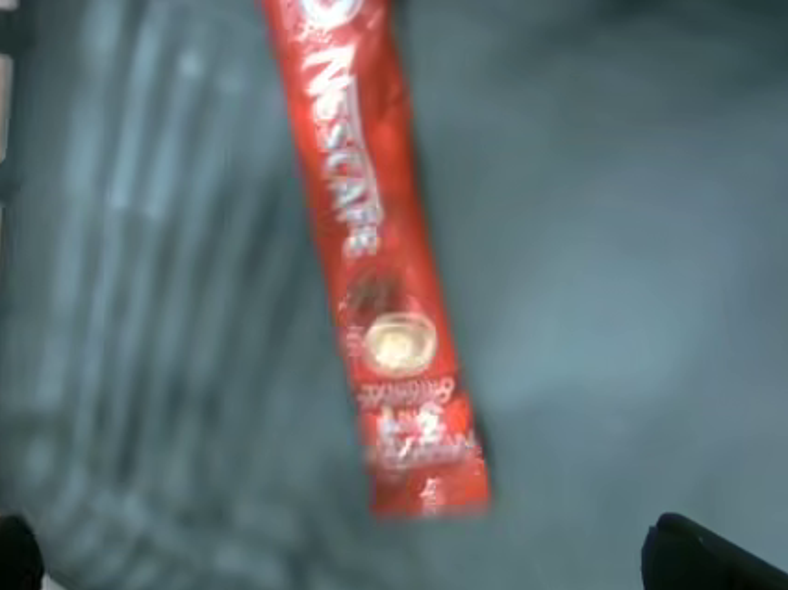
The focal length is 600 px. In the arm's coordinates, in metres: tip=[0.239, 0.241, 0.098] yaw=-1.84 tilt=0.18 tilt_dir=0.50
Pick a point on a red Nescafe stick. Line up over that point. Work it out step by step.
Red Nescafe stick: pixel (384, 279)
Where the gripper would land: (378, 372)
Gap right in the picture ≈ 0.001 m
Gap up in the picture ≈ 0.025 m
Picture right, in the arm's axes = (cos(yaw), sin(yaw)) = (cos(-1.84), sin(-1.84)) = (-0.266, -0.964)
Picture up, in the arm's axes = (-sin(yaw), cos(yaw)) = (0.964, -0.266)
Move = gap right · picture right + gap up · picture up = 0.001 · (-0.266, -0.964) + 0.025 · (0.964, -0.266) = (0.024, -0.008) m
New position = tip + move = (0.239, 0.241) + (0.024, -0.008) = (0.263, 0.233) m
Distance to move = √(0.024² + (-0.008)²) = 0.025 m
Lined up before moving (within 0.02 m)? 0.025 ≥ 0.02, so no
